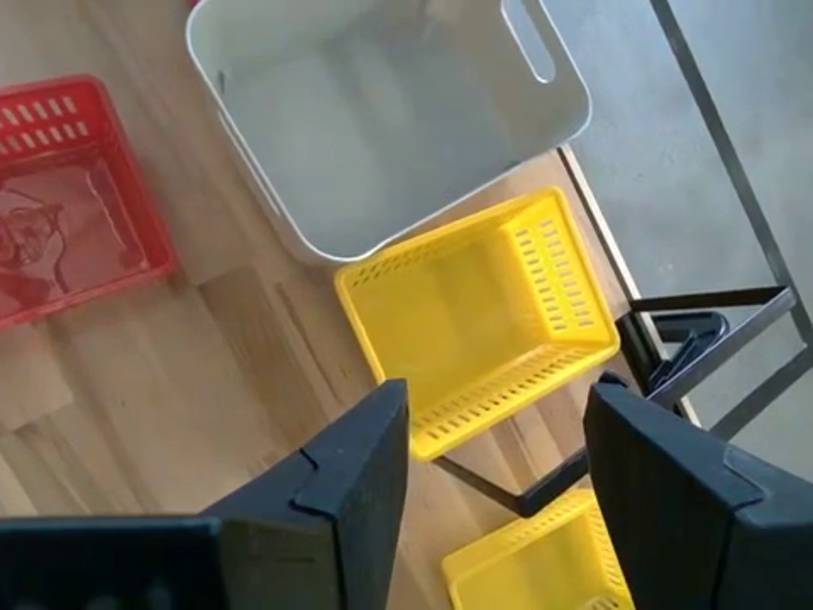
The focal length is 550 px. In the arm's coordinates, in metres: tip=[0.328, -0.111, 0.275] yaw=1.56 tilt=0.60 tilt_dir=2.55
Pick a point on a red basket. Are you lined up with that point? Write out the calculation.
Red basket: at (29, 226)
Going straight down, the gripper lands at: (313, 384)
Gap right in the image ≈ -0.169 m
Gap up in the image ≈ 0.092 m
Image right, in the arm's axes = (cos(yaw), sin(yaw)) = (cos(1.56), sin(1.56)) = (0.011, 1.000)
Image up, in the arm's axes = (-sin(yaw), cos(yaw)) = (-1.000, 0.011)
Move = gap right × image right + gap up × image up = -0.169 × (0.011, 1.000) + 0.092 × (-1.000, 0.011) = (-0.094, -0.168) m
New position = tip + move = (0.328, -0.111) + (-0.094, -0.168) = (0.234, -0.279) m
Distance to move = √((-0.094)² + (-0.168)²) = 0.193 m
Lined up (within 0.02 m)? 0.193 ≥ 0.02, so no
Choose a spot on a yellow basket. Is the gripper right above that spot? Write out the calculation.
Yellow basket: at (475, 304)
Going straight down, the gripper lands at: (313, 384)
Gap right in the image ≈ 0.113 m
Gap up in the image ≈ 0.059 m
Image right, in the arm's axes = (cos(yaw), sin(yaw)) = (cos(1.56), sin(1.56)) = (0.011, 1.000)
Image up, in the arm's axes = (-sin(yaw), cos(yaw)) = (-1.000, 0.011)
Move = gap right × image right + gap up × image up = 0.113 × (0.011, 1.000) + 0.059 × (-1.000, 0.011) = (-0.058, 0.114) m
New position = tip + move = (0.328, -0.111) + (-0.058, 0.114) = (0.270, 0.003) m
Distance to move = √((-0.058)² + 0.114²) = 0.128 m
Lined up (within 0.02 m)? 0.128 ≥ 0.02, so no
